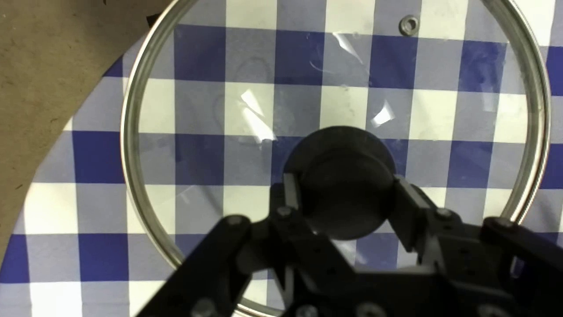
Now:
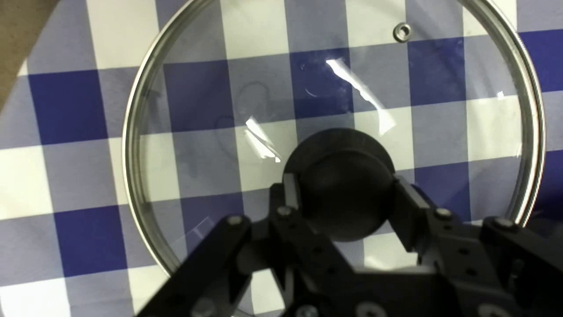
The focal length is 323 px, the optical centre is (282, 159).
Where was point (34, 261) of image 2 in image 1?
[59, 267]
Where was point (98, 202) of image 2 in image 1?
[113, 229]
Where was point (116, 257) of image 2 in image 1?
[121, 272]
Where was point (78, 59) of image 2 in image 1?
[111, 123]
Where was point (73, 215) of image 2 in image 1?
[93, 237]
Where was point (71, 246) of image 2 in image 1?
[89, 259]
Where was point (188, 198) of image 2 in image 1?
[181, 234]
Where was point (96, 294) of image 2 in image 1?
[103, 297]
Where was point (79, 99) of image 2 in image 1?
[108, 153]
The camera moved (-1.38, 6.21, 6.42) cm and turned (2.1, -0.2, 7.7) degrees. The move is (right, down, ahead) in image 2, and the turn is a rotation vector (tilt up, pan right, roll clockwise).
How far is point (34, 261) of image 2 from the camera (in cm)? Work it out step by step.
Same point in image 1: (59, 267)
Lens distortion: small
Without the rotation = (59, 267) rotated by (-2.1, 0.2, -7.7) degrees = (75, 309)
Disparity in y = 309 - 261 = 48 px
Pixels from centre = 309 - 159 = 150 px
Depth = (focal length * move down - pixels from centre * move ahead) / disparity = (323 * 6.21 - 150 * 6.42) / 48 = (2005.83 - 963) / 48 = 1042.83 / 48 = 21.7 cm
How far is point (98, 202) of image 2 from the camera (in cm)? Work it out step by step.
Same point in image 1: (113, 229)
Lens distortion: small
Without the rotation = (113, 229) rotated by (-2.1, 0.2, -7.7) degrees = (125, 264)
Disparity in y = 264 - 202 = 62 px
Pixels from centre = 264 - 159 = 105 px
Depth = (focal length * move down - pixels from centre * move ahead) / disparity = (323 * 6.21 - 105 * 6.42) / 62 = (2005.83 - 674.1) / 62 = 1331.73 / 62 = 21.5 cm
